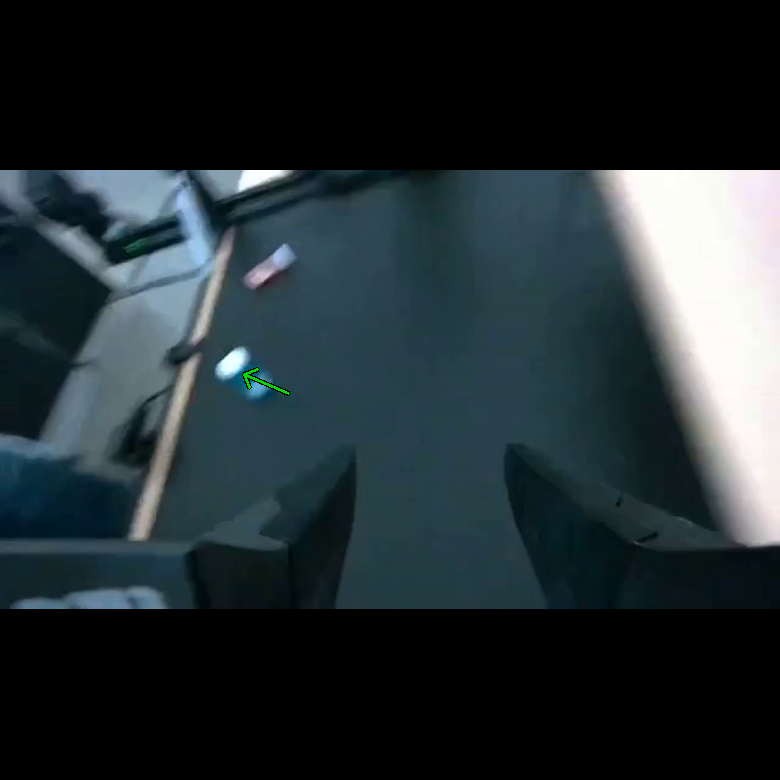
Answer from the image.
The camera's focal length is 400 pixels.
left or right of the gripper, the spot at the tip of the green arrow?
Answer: Left.
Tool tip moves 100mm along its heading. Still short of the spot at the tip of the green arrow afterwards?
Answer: Yes.
